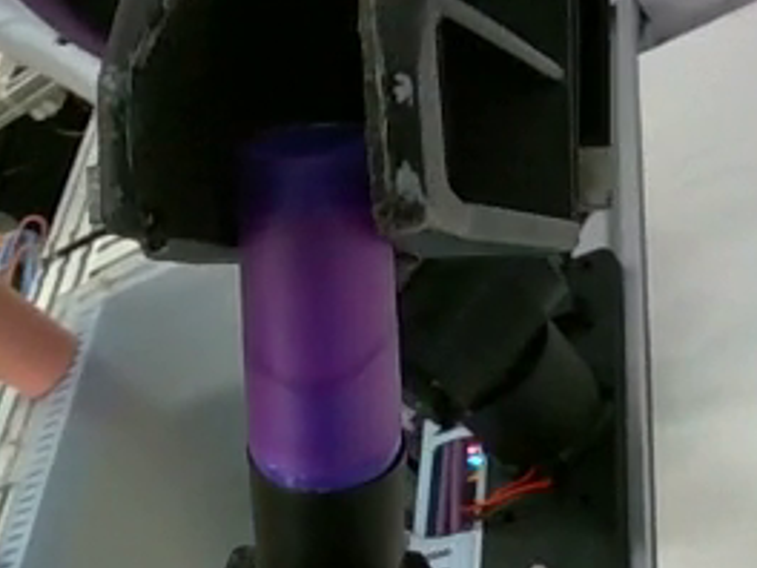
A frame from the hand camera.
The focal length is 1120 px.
The overall length of the purple cap works out to 32 millimeters.
The real-world width of the purple cap is close to 13 millimeters.
The purple cap has a depth from the camera of 95 millimeters.
